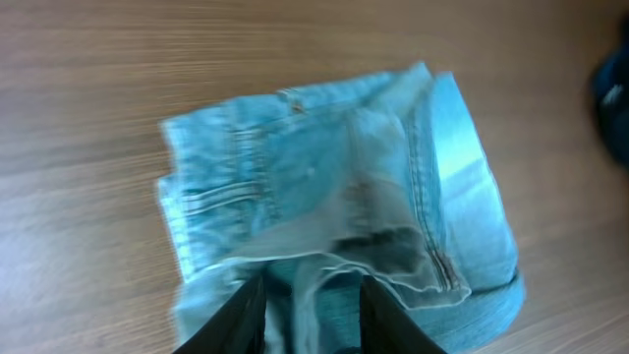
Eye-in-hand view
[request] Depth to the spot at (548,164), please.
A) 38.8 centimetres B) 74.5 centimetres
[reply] A) 38.8 centimetres
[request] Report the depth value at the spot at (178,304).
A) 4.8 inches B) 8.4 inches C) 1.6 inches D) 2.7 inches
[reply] B) 8.4 inches
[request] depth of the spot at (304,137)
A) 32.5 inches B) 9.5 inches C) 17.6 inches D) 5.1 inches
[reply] B) 9.5 inches
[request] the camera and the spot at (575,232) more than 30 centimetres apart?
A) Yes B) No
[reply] A) Yes
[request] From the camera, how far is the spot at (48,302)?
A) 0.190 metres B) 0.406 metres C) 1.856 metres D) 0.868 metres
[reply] A) 0.190 metres
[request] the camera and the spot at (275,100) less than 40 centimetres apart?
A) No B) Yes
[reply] B) Yes
